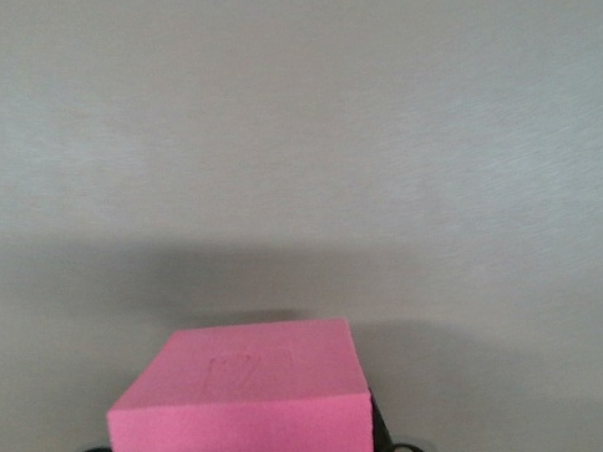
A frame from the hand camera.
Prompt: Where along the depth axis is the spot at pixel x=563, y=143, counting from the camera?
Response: 192mm

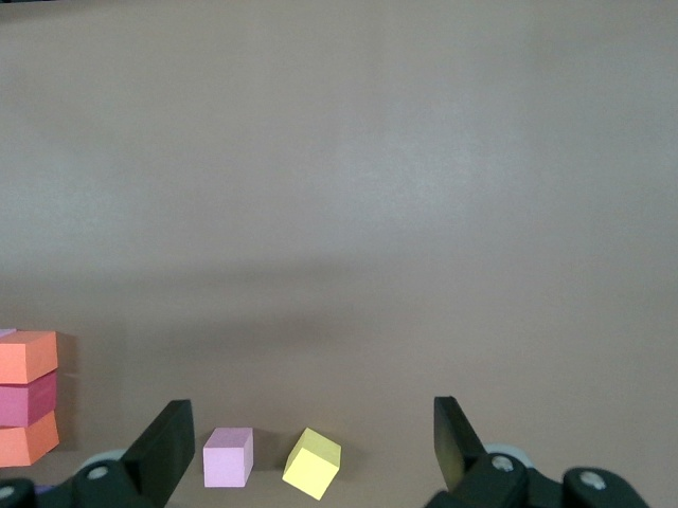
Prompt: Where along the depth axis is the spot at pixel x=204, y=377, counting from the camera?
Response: 641mm

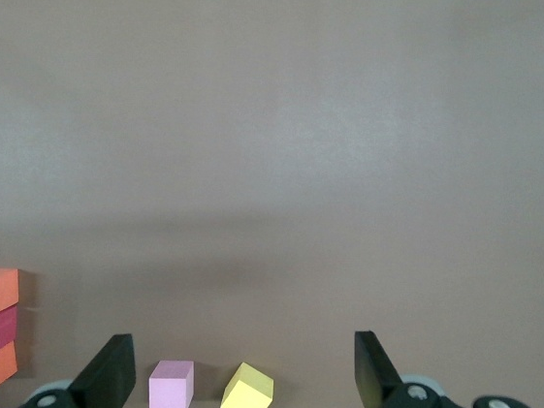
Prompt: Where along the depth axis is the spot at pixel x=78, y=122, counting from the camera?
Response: 621mm

